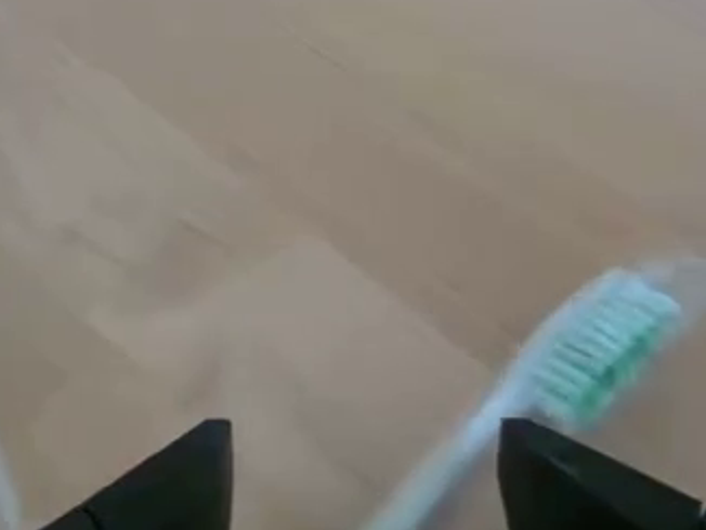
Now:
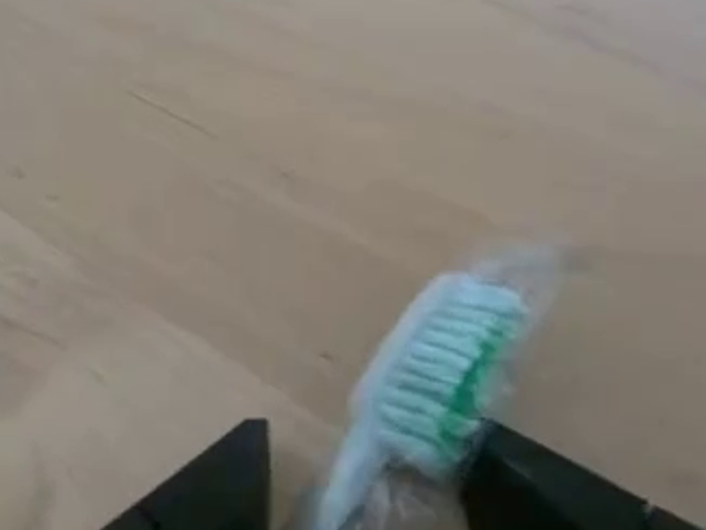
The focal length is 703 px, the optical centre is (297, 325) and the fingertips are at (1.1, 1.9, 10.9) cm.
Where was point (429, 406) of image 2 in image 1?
[578, 377]
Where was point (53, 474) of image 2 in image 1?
[232, 360]
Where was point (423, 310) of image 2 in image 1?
[591, 297]
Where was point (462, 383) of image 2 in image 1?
[612, 365]
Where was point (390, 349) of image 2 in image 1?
[557, 323]
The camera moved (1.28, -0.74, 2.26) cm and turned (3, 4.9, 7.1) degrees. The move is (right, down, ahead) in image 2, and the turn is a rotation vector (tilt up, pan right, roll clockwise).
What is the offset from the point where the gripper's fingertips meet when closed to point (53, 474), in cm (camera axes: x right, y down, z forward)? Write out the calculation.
Match in image 1: (232, 360)
Lens distortion: small
Corrected for the turn = (232, 360) rotated by (-3, -4.9, -7.1) degrees = (178, 409)
Disparity in x = 178 - 53 = 125 px
Pixels from centre = 178 - 297 = -119 px
Depth = (focal length × move right - pixels from centre × move ahead) / disparity = (703 × 1.28 - (-119) × 2.26) / 125 = (899.84 - (-268.94)) / 125 = 1168.78 / 125 = 9.4 cm
Right of the camera = (x - centre x) × depth / focal length = (53 - 297) × 9.4 / 703 = -3.3 cm
Down from the camera = (y - centre y) × depth / focal length = (474 - 325) × 9.4 / 703 = 2.0 cm
Offset = (right, down, depth) - fingertips = (-3.3, 2.0, 9.4) - (1.1, 1.9, 10.9) = (-4.4, 0.1, -1.5) cm
Would the fingertips close on that exact spot? maybe
